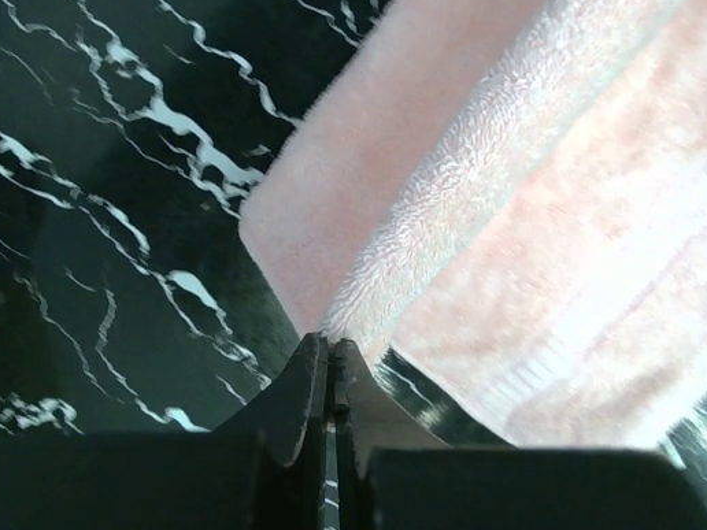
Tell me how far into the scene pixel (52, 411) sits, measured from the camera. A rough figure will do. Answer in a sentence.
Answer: The z-distance from the camera to pixel (52, 411) is 27 cm.
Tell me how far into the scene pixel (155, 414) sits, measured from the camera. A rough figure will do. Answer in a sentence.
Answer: The z-distance from the camera to pixel (155, 414) is 27 cm.
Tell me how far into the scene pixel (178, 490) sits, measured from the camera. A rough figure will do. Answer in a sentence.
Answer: The z-distance from the camera to pixel (178, 490) is 3 cm.
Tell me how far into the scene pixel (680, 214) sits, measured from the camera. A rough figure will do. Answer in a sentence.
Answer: The z-distance from the camera to pixel (680, 214) is 25 cm.
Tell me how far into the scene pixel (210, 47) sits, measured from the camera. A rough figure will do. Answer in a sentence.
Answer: The z-distance from the camera to pixel (210, 47) is 23 cm.
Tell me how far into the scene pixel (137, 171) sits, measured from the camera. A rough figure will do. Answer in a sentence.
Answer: The z-distance from the camera to pixel (137, 171) is 24 cm.
